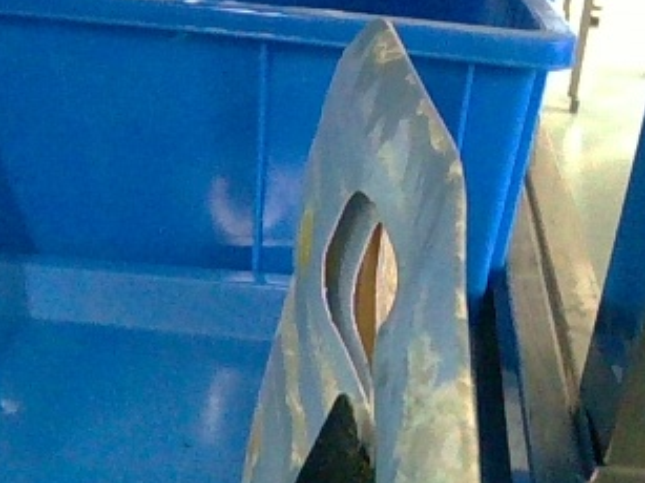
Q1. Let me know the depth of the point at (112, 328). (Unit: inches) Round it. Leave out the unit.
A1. 18

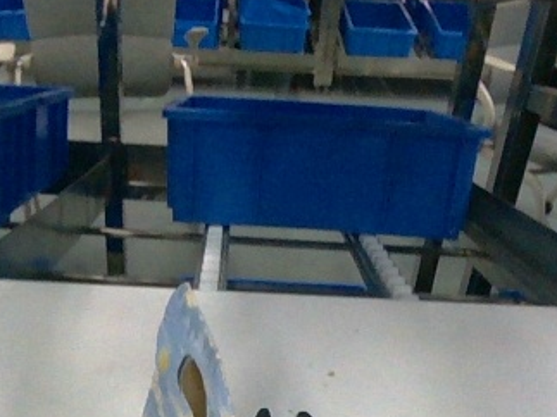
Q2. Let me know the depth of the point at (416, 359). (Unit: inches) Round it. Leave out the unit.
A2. 23

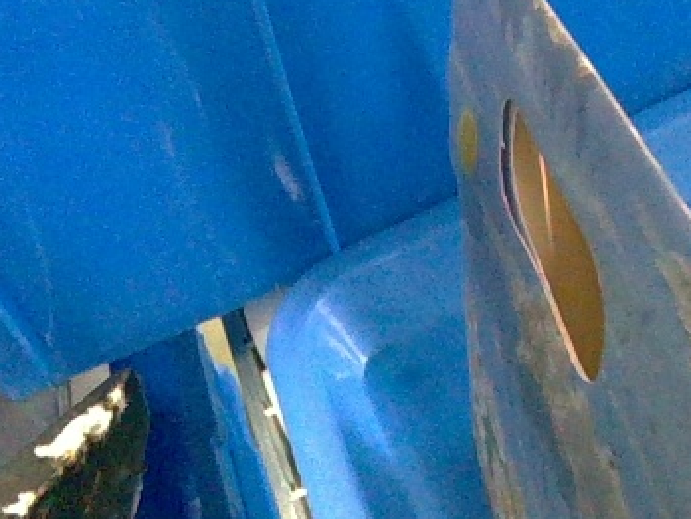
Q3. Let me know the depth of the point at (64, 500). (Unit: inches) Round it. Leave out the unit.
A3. 3

